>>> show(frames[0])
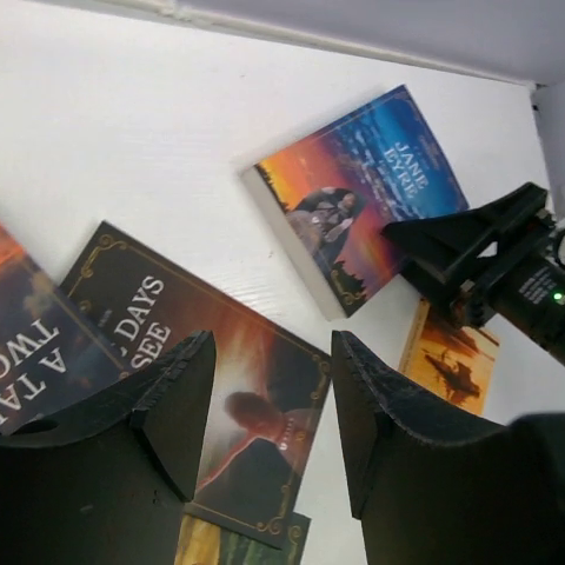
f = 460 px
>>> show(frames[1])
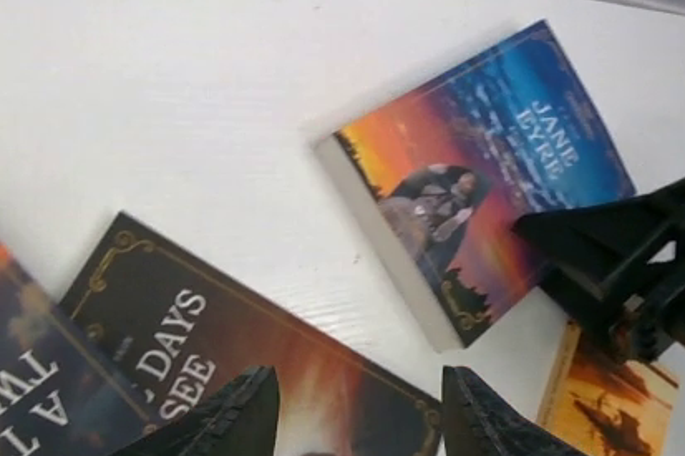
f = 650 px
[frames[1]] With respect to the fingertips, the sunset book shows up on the right side of the frame.
